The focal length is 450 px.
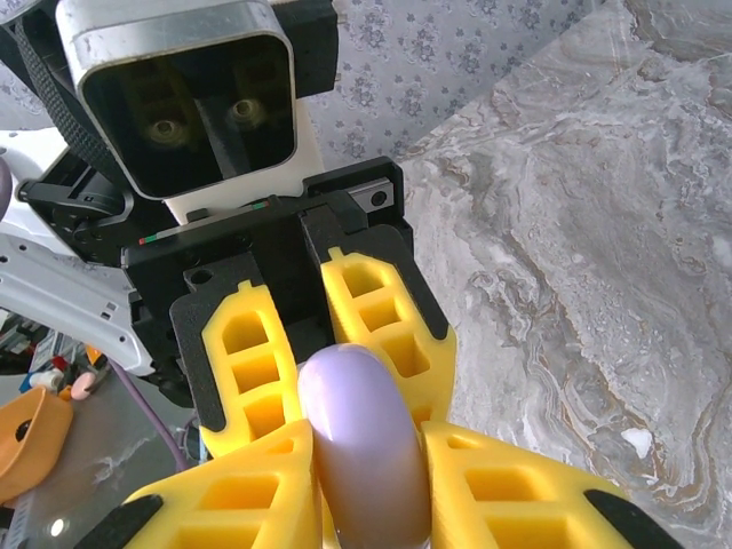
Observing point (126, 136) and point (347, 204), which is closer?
point (126, 136)

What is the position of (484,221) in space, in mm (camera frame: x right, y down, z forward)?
(140, -65, 537)

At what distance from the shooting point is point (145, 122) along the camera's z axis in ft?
0.31

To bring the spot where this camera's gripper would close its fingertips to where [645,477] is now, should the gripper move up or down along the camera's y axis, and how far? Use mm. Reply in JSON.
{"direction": "down", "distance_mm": 108}

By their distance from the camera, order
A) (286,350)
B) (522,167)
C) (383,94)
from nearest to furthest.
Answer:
(286,350)
(522,167)
(383,94)

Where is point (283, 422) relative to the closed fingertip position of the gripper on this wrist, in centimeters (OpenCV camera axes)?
(-2.2, 0.1, 1.5)

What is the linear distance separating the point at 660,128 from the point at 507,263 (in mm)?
223

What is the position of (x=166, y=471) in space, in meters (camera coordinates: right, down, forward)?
(-0.258, 0.253, 0.569)

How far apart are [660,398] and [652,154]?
26.8 centimetres

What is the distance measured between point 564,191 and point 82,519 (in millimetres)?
746

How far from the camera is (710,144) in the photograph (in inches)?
17.26

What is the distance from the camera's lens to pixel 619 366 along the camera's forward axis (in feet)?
1.20

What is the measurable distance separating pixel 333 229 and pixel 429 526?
8.3 centimetres

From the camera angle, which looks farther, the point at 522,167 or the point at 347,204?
the point at 522,167

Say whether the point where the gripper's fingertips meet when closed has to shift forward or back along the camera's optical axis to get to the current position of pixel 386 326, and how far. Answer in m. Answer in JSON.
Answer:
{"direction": "forward", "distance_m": 0.025}

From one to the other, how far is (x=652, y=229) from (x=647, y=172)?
77 millimetres

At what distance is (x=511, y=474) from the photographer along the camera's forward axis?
7.1 cm

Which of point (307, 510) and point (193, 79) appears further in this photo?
point (193, 79)

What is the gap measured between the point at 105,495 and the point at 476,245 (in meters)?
0.59

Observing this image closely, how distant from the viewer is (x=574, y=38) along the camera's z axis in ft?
2.16

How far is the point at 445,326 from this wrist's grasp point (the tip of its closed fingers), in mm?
38

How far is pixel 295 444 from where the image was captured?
0.08m

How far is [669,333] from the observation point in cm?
35.9

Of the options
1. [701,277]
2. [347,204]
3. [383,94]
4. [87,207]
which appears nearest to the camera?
[347,204]

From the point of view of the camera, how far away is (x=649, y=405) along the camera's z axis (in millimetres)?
337

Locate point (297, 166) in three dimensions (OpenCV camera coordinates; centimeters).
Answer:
(-2.3, -3.6, 14.7)

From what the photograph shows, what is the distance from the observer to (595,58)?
0.61m
